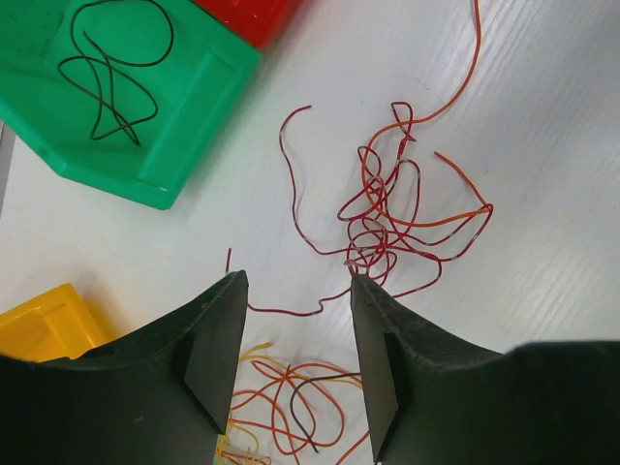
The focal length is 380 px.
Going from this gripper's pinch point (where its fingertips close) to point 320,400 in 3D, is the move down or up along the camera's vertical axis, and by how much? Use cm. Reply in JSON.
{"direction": "down", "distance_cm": 10.2}

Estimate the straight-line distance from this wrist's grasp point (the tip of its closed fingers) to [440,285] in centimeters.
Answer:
12.2

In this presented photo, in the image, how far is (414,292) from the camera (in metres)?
0.241

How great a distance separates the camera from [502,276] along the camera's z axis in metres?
0.224

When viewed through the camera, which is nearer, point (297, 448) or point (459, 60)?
point (459, 60)

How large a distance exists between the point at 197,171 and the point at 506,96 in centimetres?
20.6

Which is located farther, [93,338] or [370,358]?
[93,338]

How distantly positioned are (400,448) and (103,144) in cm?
25.9

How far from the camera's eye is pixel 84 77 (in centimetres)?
28.8

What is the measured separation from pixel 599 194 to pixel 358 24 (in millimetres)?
165

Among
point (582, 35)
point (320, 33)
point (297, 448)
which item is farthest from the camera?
point (297, 448)

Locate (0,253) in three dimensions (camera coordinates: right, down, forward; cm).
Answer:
(-29.9, 1.5, 35.9)

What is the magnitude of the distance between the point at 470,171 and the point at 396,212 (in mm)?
48

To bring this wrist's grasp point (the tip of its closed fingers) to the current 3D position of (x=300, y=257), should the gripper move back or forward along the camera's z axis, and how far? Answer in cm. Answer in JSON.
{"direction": "forward", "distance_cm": 11.2}

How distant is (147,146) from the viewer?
0.279 m

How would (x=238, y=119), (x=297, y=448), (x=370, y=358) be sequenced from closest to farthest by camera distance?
(x=370, y=358) < (x=238, y=119) < (x=297, y=448)

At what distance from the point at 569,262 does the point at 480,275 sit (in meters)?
0.047

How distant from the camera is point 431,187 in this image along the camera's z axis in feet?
0.747

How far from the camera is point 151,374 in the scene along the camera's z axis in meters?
0.063

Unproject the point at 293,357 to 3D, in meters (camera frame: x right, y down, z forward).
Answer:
(-0.014, 0.088, 0.276)

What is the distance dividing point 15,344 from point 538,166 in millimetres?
414

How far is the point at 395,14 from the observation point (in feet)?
0.716

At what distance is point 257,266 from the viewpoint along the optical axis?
274mm

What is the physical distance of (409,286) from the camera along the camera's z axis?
242 mm

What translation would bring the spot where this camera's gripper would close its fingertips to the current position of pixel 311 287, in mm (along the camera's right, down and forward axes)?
(5, 18, 114)

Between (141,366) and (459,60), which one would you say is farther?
(459,60)

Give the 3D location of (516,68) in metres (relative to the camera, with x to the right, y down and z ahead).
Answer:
(0.111, -0.092, 0.204)
